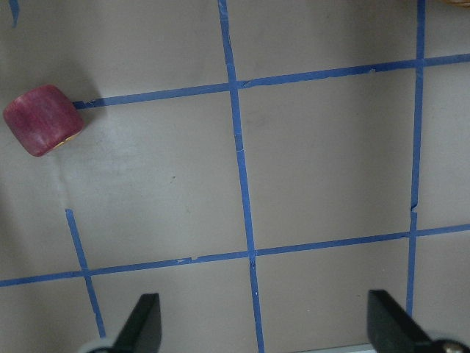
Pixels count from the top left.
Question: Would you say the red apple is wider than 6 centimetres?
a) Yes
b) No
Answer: a

